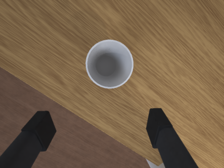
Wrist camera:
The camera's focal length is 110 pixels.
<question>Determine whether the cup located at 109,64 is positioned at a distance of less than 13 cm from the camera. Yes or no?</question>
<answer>no</answer>
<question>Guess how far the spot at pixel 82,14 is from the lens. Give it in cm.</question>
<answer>About 27.4 cm from the camera.</answer>
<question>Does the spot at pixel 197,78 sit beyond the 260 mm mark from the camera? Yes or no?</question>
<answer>yes</answer>
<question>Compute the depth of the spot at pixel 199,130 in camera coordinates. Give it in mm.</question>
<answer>377 mm from the camera.</answer>
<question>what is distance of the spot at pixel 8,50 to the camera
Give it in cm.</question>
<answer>The depth is 26.4 cm.</answer>
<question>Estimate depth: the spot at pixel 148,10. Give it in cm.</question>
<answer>29.4 cm from the camera.</answer>
